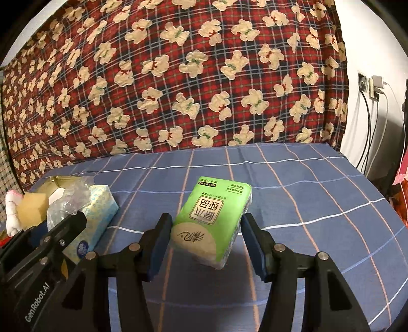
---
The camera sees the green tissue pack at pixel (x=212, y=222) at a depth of 109 millimeters.
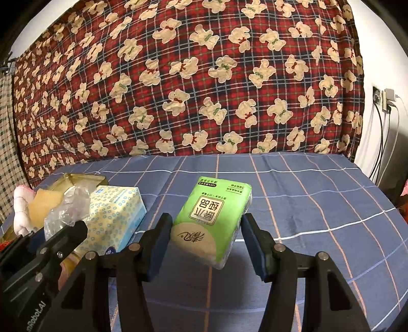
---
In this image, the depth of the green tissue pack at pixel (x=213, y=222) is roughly 108 millimeters.
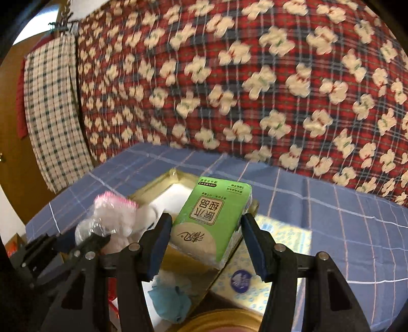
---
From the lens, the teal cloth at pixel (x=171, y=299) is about 116 millimeters away.
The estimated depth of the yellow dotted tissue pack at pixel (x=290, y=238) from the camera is 170 millimeters.
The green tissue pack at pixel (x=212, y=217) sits 111 millimeters from the camera.
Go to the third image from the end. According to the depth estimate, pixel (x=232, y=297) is 117 millimeters from the camera.
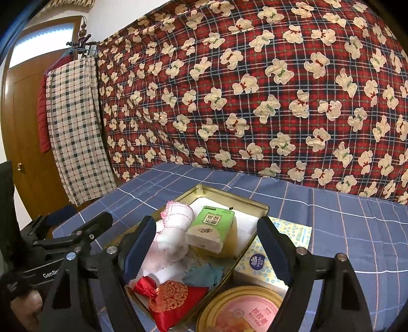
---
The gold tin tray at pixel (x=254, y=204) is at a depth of 321 millimeters.
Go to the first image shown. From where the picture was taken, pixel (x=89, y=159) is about 454 millimeters away.
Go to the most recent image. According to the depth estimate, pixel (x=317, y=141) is 348 millimeters from the camera.
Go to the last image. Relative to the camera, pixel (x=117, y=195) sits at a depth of 480 millimeters.
